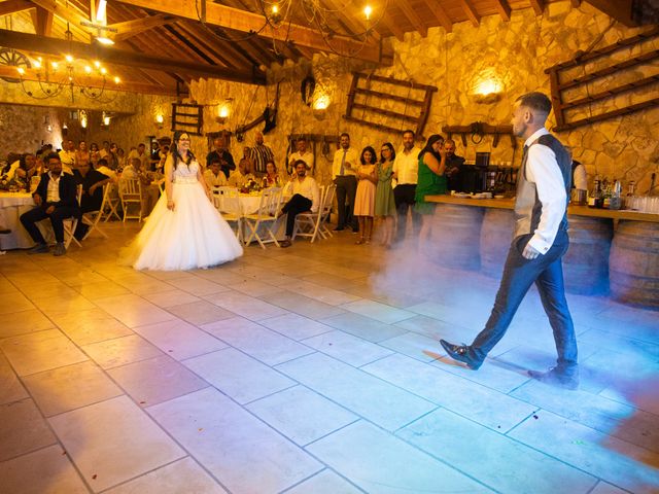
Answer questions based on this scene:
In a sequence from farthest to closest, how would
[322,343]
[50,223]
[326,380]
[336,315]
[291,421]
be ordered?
1. [50,223]
2. [336,315]
3. [322,343]
4. [326,380]
5. [291,421]

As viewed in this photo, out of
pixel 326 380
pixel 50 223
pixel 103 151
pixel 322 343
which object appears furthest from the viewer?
pixel 103 151

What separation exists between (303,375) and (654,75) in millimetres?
5276

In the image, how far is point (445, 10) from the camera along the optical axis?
7.05m

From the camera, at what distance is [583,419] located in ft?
7.49

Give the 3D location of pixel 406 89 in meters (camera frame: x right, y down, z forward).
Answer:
(1.29, -2.66, 7.97)

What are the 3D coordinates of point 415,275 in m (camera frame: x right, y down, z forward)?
(0.94, 0.31, 5.19)

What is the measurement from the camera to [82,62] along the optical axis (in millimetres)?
11102

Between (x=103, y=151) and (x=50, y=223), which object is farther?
(x=103, y=151)

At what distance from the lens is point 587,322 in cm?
378

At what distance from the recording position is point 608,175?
5.84 m

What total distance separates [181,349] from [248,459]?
4.20 ft

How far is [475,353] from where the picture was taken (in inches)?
108

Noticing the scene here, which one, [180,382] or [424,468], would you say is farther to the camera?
[180,382]

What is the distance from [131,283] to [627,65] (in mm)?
5940

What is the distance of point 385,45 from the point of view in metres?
8.24

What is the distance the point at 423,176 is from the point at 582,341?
3.02 metres

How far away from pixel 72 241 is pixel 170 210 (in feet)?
7.09

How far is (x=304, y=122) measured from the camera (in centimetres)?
1021

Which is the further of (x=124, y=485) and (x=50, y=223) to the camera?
(x=50, y=223)

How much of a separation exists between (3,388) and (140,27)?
813 centimetres

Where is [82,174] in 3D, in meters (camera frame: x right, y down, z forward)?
(-4.09, -1.20, 7.86)

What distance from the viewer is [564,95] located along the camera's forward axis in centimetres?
611
